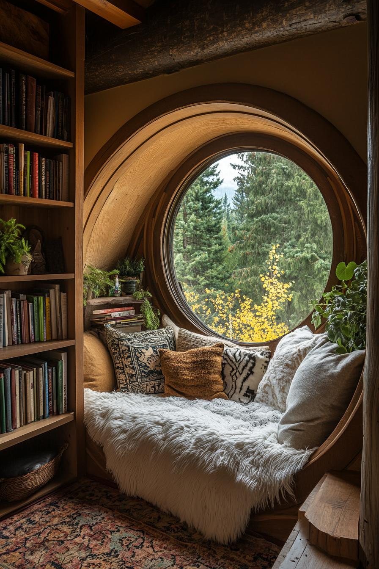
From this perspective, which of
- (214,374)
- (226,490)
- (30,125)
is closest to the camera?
(226,490)

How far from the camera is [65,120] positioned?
7.84 ft

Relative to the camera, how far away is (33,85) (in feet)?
7.32

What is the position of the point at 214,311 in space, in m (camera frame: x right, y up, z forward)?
(0.20, -0.22, 3.33)

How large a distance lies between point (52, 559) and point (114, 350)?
1279 mm

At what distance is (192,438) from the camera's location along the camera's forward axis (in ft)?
6.82

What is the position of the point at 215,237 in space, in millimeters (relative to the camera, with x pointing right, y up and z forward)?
(210, 378, 3365)

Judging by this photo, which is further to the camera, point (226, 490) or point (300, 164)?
point (300, 164)

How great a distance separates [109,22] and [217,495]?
273cm

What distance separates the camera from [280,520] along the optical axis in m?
1.83

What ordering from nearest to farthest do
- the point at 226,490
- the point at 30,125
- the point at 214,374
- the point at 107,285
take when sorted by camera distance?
the point at 226,490 < the point at 30,125 < the point at 214,374 < the point at 107,285

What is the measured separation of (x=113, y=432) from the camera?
2.33 metres

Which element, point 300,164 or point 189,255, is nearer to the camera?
point 300,164

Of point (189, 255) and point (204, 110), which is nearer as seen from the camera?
point (204, 110)

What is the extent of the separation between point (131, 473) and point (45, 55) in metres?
2.37

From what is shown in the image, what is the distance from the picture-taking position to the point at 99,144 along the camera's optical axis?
291cm

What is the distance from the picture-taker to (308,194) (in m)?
2.85

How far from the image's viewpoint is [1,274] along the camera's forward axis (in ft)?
7.25

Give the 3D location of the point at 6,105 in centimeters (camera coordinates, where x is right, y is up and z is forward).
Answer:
(-94, 92, 213)

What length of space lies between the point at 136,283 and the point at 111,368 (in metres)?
0.76

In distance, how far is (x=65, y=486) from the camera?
239 cm

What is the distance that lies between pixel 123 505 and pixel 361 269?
172 cm

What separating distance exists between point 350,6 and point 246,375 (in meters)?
1.98
